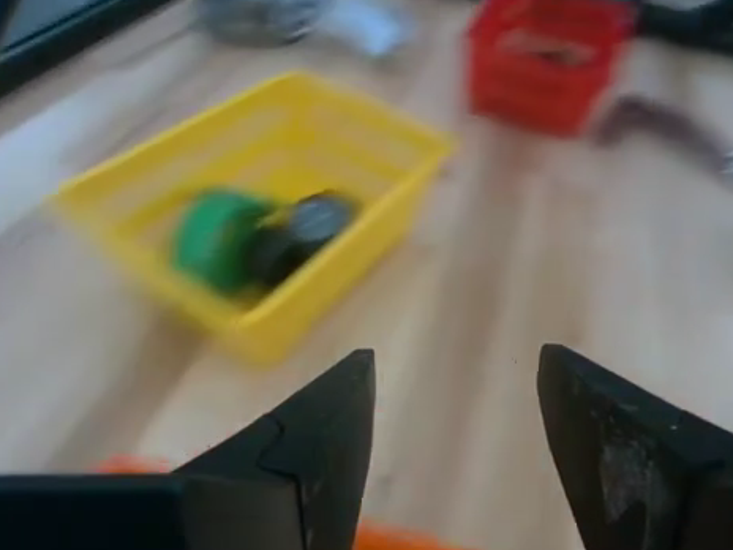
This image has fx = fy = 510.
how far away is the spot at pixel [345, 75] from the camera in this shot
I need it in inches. It's 16.6 in away.
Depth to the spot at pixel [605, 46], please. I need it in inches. Looks like 16.2 in.
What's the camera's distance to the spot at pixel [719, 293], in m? 0.278 m or so.
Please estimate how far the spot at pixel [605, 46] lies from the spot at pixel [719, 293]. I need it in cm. That's roughly 24.2 cm.
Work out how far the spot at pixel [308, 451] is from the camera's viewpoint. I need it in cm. Maybe 6.3 cm.
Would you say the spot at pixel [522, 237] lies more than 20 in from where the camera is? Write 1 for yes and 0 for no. 0
